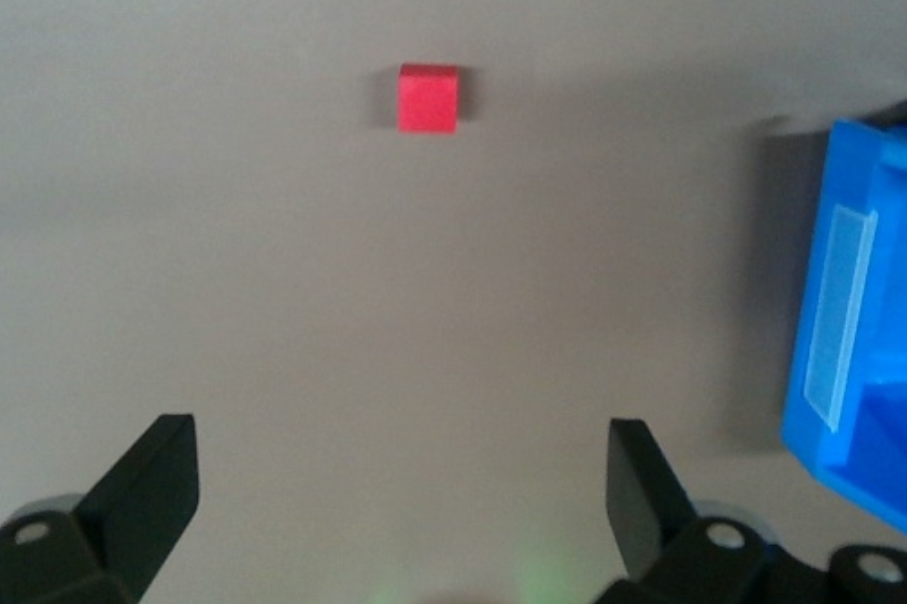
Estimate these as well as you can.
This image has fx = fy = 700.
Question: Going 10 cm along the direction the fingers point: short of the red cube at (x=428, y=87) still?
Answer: Yep

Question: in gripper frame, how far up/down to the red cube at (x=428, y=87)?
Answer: Up 10.5 cm

